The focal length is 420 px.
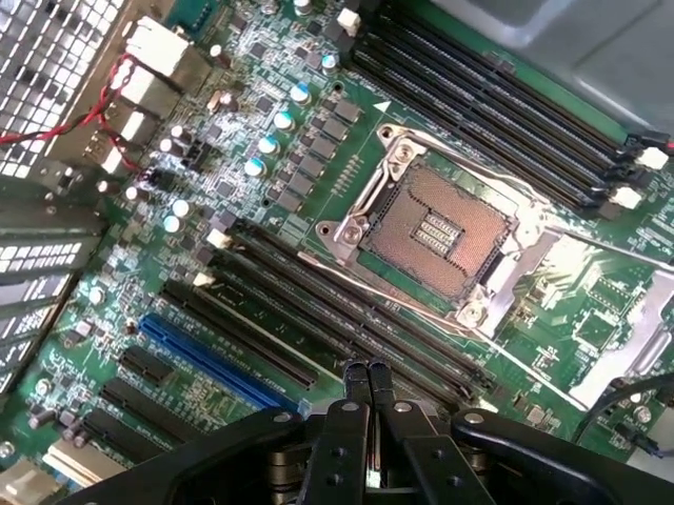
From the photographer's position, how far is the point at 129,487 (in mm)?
74

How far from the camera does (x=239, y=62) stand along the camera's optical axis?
20.4 centimetres

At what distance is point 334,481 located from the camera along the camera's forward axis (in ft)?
0.249

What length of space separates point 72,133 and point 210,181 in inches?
2.45

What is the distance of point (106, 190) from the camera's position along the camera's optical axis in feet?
0.662

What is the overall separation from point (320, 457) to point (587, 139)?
0.625ft

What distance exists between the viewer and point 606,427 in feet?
0.667

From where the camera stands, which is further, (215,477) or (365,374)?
(365,374)

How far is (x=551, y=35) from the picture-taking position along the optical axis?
6.85 inches

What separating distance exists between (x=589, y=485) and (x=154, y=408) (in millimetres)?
201

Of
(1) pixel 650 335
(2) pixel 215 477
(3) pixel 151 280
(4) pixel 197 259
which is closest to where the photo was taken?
(2) pixel 215 477

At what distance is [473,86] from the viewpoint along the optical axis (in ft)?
0.639

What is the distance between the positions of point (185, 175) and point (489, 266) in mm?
158

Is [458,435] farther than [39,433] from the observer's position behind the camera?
No

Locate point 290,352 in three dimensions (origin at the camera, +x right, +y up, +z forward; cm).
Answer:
(-2.3, -4.9, 21.1)

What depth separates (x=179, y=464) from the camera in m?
0.082

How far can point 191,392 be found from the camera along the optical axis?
0.711 feet

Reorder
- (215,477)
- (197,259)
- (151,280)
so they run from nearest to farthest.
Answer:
(215,477)
(197,259)
(151,280)

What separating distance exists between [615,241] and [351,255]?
0.129 metres

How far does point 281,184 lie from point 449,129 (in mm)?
85

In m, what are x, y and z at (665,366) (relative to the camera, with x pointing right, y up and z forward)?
(0.162, -0.054, 0.201)

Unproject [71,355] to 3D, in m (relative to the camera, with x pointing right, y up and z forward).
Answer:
(-0.141, -0.052, 0.219)

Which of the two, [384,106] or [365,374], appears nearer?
[365,374]
